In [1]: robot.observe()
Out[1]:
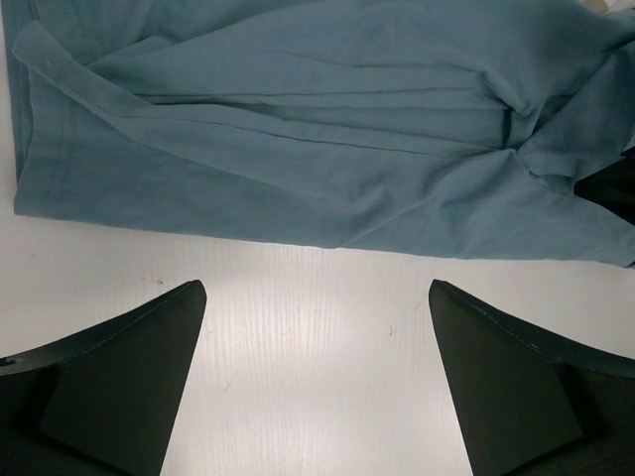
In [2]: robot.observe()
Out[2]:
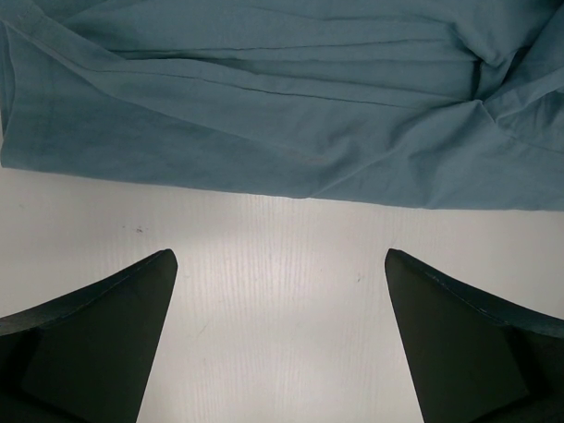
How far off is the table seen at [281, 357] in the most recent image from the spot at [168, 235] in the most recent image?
Around 0.164 meters.

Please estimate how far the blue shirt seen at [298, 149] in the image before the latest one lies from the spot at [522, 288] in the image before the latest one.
My estimate is 0.289 meters.

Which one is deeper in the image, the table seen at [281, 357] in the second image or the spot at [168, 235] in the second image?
the table seen at [281, 357] in the second image

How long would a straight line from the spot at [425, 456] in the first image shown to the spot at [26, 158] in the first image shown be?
It comes to 0.442 meters.

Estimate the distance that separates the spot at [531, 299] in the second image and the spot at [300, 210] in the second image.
I get 0.329 meters.

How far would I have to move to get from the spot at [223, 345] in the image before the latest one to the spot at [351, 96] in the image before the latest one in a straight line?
About 0.226 meters.

